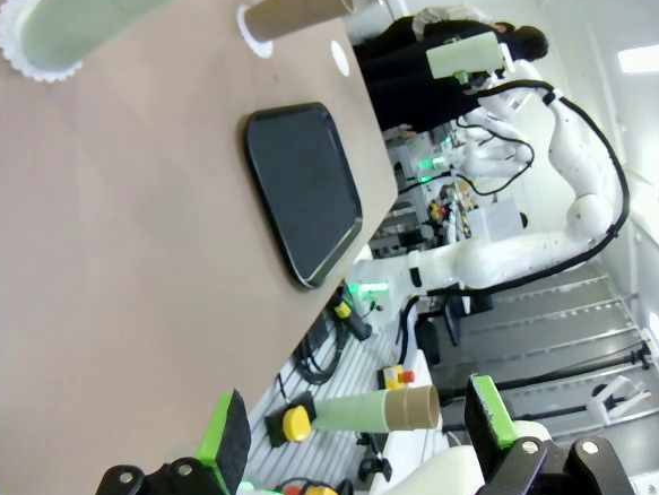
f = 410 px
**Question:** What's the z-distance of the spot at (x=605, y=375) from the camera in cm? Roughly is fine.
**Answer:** 300 centimeters.

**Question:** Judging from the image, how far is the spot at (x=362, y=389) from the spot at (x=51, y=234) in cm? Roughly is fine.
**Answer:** 93 centimeters.

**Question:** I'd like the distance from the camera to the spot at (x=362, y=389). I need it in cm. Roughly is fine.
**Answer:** 105 centimeters.

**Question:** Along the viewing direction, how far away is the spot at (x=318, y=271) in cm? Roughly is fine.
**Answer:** 62 centimeters.

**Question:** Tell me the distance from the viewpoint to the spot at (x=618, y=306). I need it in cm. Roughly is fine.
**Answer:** 369 centimeters.

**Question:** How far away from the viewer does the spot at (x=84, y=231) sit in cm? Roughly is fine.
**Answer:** 28 centimeters.

